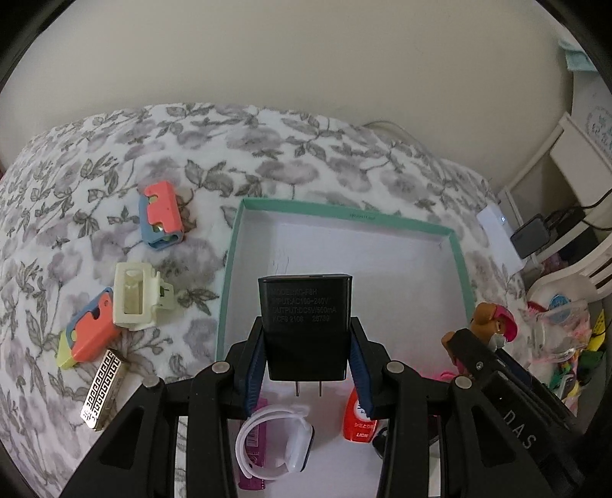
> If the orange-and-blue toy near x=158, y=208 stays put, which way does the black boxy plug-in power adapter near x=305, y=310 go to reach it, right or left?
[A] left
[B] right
A
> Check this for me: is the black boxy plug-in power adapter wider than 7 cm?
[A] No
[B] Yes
A
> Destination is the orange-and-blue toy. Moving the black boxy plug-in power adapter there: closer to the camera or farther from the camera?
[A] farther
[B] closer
A
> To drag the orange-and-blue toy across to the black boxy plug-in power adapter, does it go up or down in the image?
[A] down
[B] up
A
